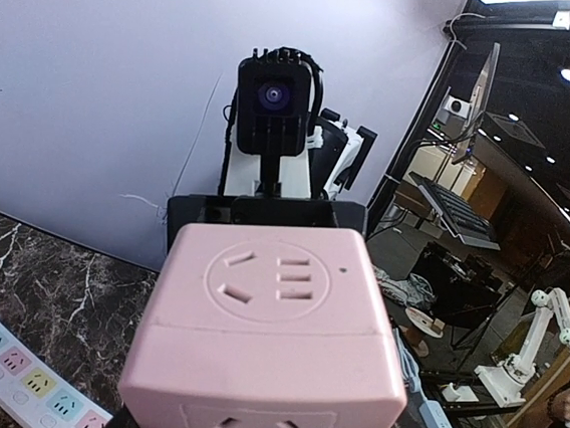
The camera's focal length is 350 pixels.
Question: Does hugging the left side of the frame give more or less clearance from the white power strip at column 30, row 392 than hugging the right side?
Answer: less

Question: For someone looking through this camera's viewfinder, is the white power strip on their right or left?
Answer: left

